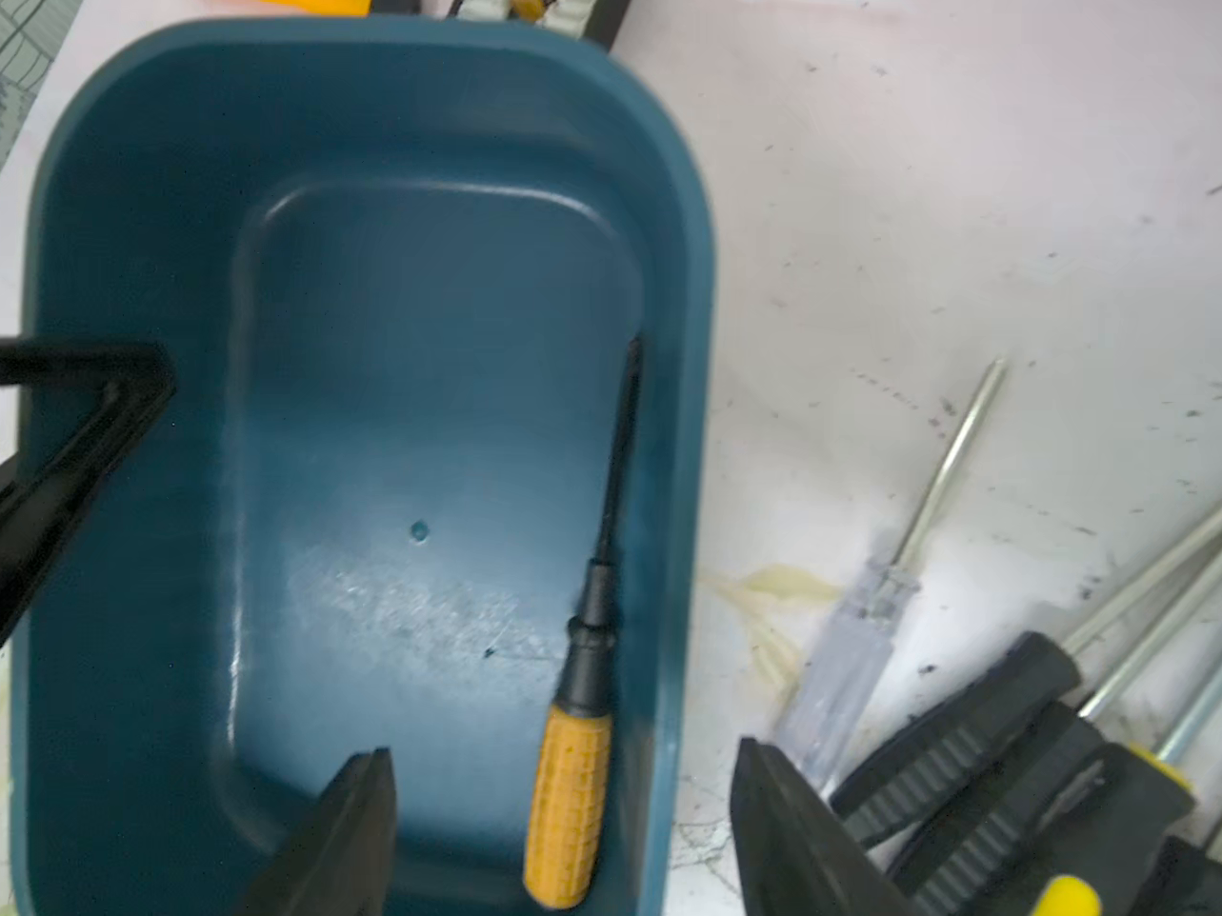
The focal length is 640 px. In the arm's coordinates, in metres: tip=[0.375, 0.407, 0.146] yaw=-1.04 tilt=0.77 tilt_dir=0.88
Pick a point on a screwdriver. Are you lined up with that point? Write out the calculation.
Screwdriver: pixel (571, 801)
Where the gripper would land if lowered vertically: (676, 684)
Gap right in the picture ≈ -0.023 m
Gap up in the picture ≈ -0.024 m
Picture right, in the arm's axes = (cos(yaw), sin(yaw)) = (cos(-1.04), sin(-1.04)) = (0.506, -0.862)
Picture up, in the arm's axes = (-sin(yaw), cos(yaw)) = (0.862, 0.506)
Move = gap right * picture right + gap up * picture up = -0.023 * (0.506, -0.862) + (-0.024) * (0.862, 0.506) = (-0.032, 0.008) m
Target = tip + move = (0.375, 0.407) + (-0.032, 0.008) = (0.343, 0.415) m
Length of the move = sqrt((-0.032)^2 + 0.008^2) = 0.033 m
Lined up (within 0.02 m)? 0.033 >= 0.02, so no
